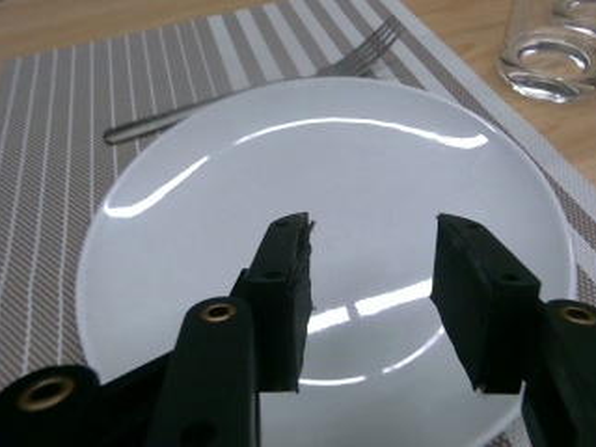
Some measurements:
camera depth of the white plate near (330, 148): 8.5 in
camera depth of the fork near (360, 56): 10.7 in
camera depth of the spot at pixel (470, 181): 7.4 in
